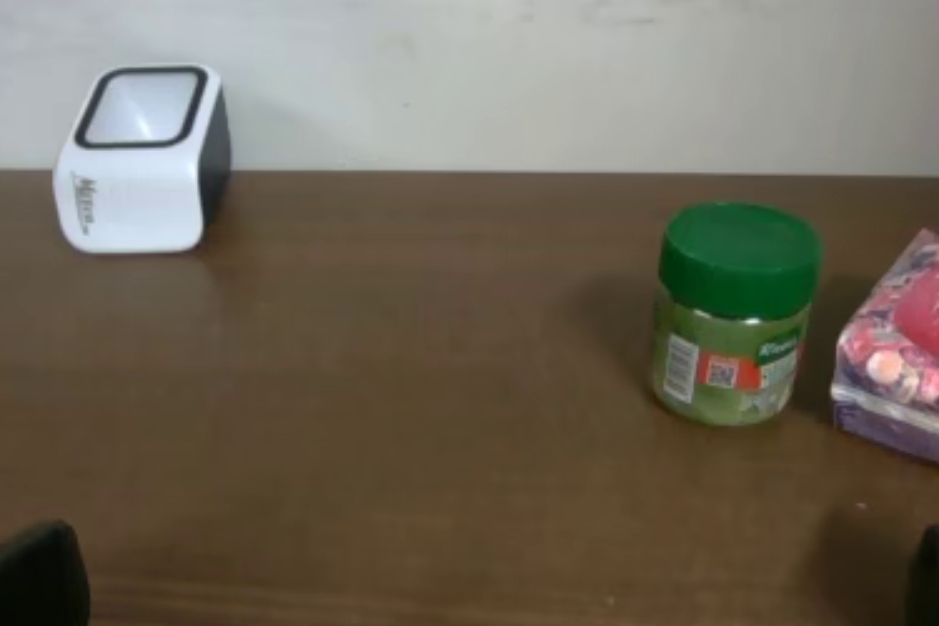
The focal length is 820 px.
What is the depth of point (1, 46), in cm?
59.9
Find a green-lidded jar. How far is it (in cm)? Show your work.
Location: (739, 251)
Edges: (713, 421), (748, 206)
Apparent size = √((748 − 713)² + (421 − 206)²) = 218 px
Physical size ≈ 9.6 cm
Distance from the camera = focal length × physical size / apparent size = 820 × 9.6 / 218 = 36.1 cm
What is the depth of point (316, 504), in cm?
32.9
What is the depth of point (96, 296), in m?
0.47
